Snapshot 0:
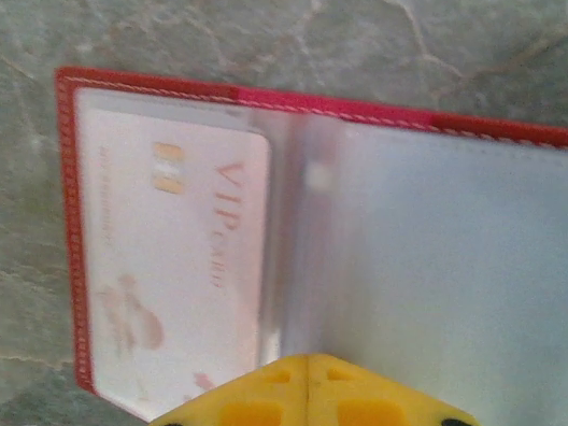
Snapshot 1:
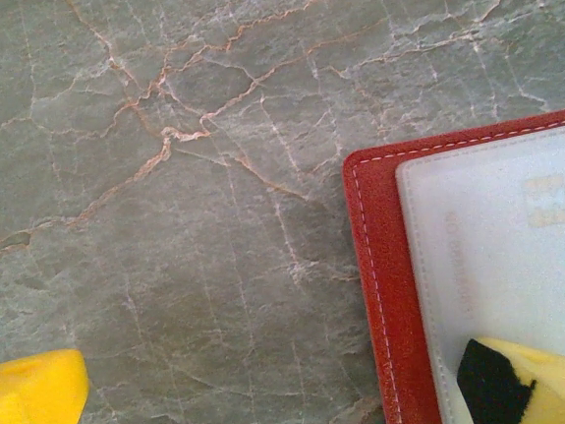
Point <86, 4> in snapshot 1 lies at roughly 116 mm from the camera.
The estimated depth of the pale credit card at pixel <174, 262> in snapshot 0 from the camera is 115 mm.
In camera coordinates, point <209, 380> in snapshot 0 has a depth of 119 mm.
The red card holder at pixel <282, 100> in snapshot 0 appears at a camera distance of 91 mm.
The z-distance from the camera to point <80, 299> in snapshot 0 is 145 mm.
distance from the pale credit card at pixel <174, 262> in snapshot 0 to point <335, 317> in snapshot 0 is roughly 47 mm
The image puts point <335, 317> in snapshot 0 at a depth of 94 mm.
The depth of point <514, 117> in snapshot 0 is 71 mm.
